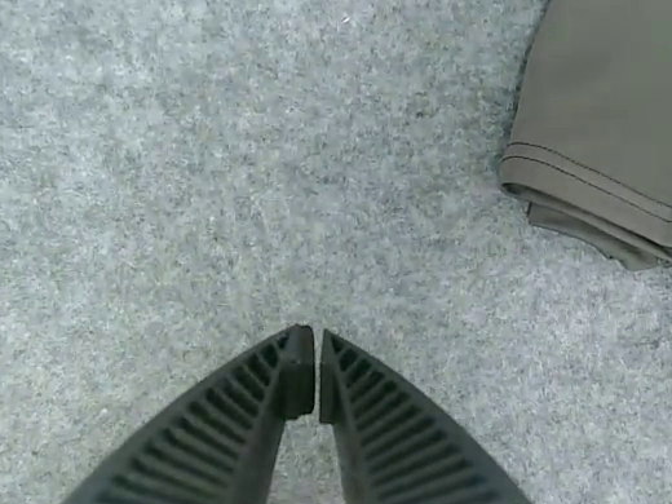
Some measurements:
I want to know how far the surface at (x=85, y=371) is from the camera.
~25.5 cm.
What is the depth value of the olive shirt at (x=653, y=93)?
~26.6 cm.
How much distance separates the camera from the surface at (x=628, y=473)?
~28.0 cm.
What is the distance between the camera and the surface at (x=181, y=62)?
~26.1 cm.
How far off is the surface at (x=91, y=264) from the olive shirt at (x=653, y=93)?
~26.4 cm.
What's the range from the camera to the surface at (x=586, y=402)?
~28.0 cm.
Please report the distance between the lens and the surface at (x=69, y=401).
~25.4 cm.
